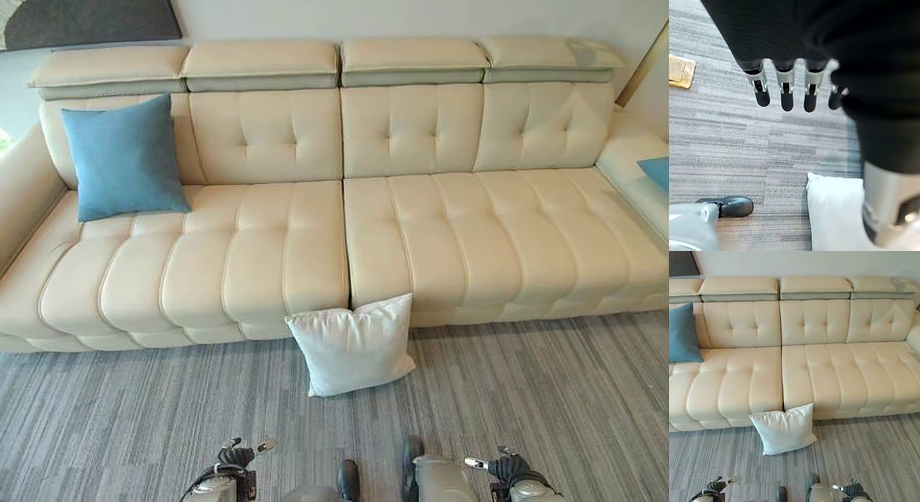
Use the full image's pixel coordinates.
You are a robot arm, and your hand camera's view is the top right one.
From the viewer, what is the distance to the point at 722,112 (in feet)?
2.03

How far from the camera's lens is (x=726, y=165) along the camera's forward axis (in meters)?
0.58

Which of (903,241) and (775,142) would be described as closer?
(903,241)

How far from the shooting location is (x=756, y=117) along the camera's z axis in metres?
0.64

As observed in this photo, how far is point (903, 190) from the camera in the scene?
60 mm

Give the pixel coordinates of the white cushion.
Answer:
(835, 214)

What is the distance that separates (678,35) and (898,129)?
0.81m

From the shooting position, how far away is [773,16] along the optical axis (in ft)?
0.21

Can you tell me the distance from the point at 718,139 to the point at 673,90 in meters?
0.22

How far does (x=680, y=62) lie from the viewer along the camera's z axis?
625 mm

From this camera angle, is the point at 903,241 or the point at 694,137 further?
the point at 694,137

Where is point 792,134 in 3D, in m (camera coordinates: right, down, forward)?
(-0.009, 0.035, 0.645)

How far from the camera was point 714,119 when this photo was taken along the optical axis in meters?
0.61

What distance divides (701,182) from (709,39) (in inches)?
20.49

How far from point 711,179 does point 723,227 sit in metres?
0.16

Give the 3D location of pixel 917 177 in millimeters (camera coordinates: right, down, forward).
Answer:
(46, 19, 56)

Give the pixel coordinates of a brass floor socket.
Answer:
(675, 70)

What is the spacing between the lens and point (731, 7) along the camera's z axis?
69 millimetres

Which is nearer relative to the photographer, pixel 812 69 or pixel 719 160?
pixel 812 69
